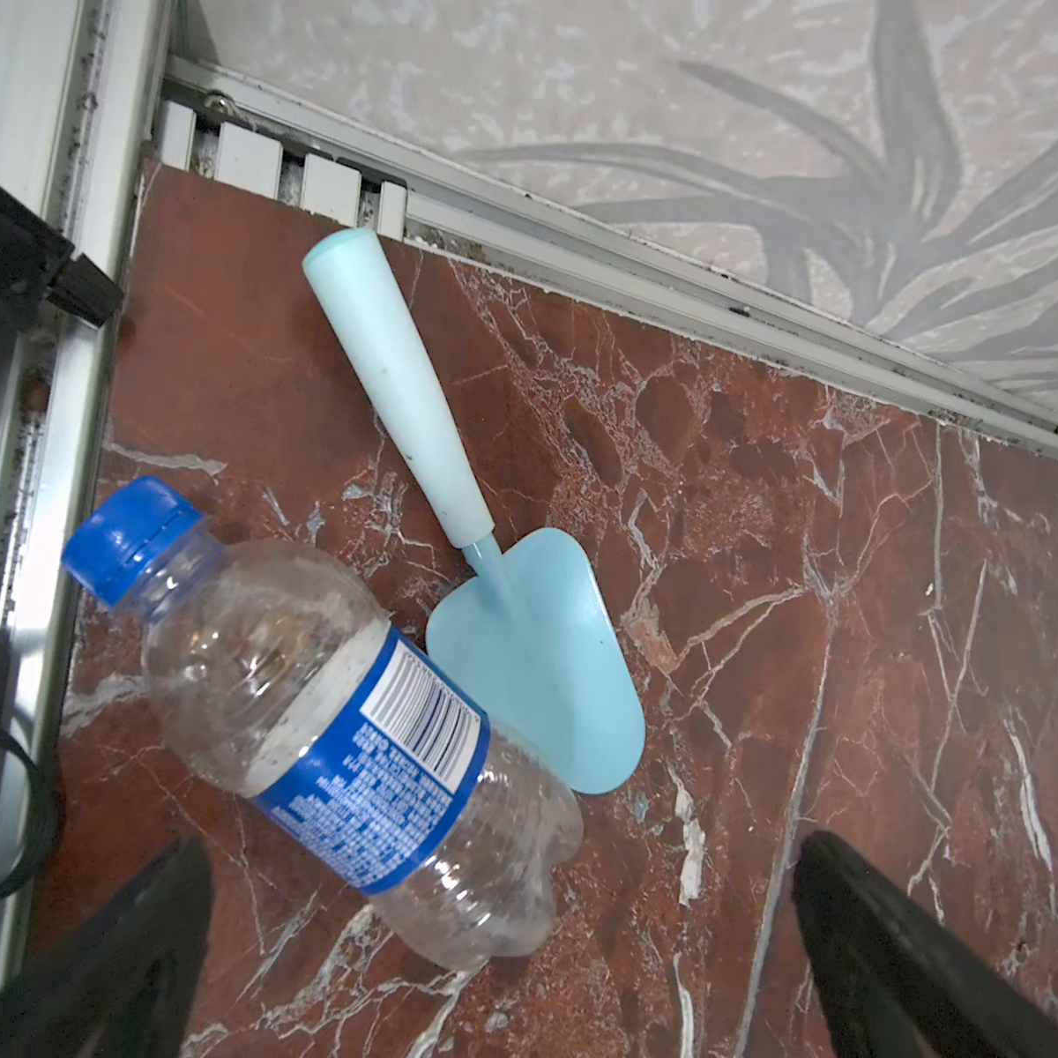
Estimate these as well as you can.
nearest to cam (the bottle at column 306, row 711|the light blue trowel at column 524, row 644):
bottle
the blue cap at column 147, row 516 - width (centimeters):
1.7
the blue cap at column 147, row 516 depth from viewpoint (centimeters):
14.2
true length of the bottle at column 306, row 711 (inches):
6.2
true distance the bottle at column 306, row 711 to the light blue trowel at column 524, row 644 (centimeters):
10.0
